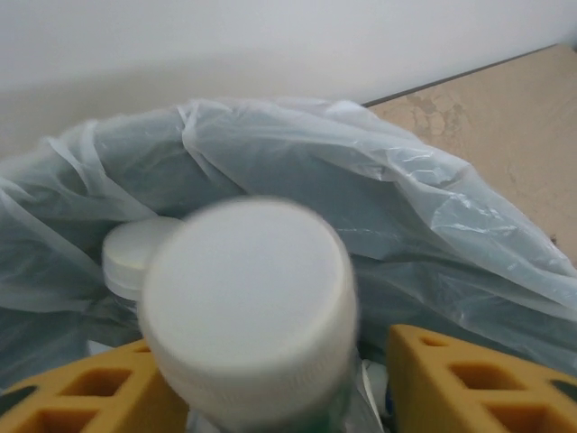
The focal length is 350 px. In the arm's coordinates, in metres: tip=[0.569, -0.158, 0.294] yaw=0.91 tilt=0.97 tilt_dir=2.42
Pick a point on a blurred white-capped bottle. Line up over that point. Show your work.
Blurred white-capped bottle: at (248, 299)
Going straight down, the gripper lands at: (287, 342)
Error right in the image ≈ -0.010 m
Error up in the image ≈ 0.000 m
Image right, in the arm's axes = (cos(yaw), sin(yaw)) = (cos(0.91), sin(0.91)) = (0.614, 0.790)
Image up, in the arm's axes = (-sin(yaw), cos(yaw)) = (-0.790, 0.614)
Move = error right × image right + error up × image up = -0.010 × (0.614, 0.790) + 0.000 × (-0.790, 0.614) = (-0.006, -0.008) m
Goal = tip + move = (0.569, -0.158) + (-0.006, -0.008) = (0.563, -0.166) m
Distance to move = √((-0.006)² + (-0.008)²) = 0.010 m
Already lined up (within 0.02 m)? 0.010 < 0.02, so yes
